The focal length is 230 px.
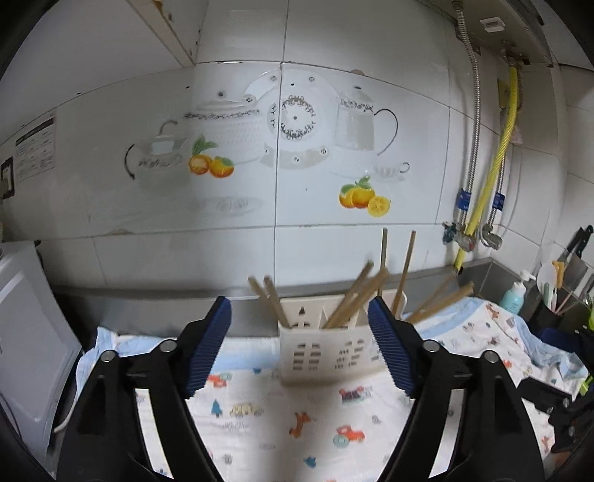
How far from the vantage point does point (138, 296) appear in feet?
1.040

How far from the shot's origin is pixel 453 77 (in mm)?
301

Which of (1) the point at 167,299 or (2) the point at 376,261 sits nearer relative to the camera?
(1) the point at 167,299

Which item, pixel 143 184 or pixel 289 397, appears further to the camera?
pixel 289 397

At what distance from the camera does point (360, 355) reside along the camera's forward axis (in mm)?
299

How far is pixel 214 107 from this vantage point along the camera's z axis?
0.850 ft

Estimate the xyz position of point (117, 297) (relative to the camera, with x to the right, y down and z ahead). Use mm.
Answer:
(-325, 103, 302)

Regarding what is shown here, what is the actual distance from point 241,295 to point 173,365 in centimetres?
30.5

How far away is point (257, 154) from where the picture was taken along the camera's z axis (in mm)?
301

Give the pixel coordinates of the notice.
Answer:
[35, 148]

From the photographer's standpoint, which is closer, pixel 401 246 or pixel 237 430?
pixel 237 430

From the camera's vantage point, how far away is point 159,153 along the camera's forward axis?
264 millimetres

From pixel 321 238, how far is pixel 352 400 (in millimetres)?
275

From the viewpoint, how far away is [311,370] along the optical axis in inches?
11.86

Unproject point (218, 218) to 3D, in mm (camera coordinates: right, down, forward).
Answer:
(-120, -33, 324)

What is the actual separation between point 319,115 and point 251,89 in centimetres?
10.5

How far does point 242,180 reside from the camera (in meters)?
0.311

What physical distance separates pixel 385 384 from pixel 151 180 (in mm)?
495
